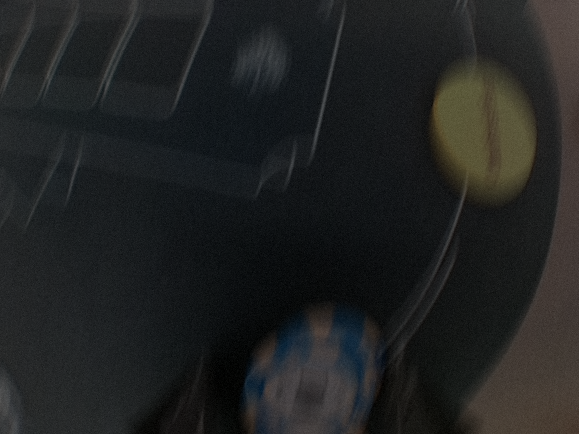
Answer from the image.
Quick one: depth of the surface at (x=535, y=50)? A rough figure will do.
10 cm
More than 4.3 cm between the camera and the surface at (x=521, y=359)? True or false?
true
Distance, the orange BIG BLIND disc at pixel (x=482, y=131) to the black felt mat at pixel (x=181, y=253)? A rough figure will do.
11 cm
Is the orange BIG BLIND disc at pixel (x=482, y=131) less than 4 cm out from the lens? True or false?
false
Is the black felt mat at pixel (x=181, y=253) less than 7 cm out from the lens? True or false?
false
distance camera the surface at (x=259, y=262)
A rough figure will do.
9 cm
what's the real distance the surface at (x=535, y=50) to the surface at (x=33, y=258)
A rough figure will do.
24 cm
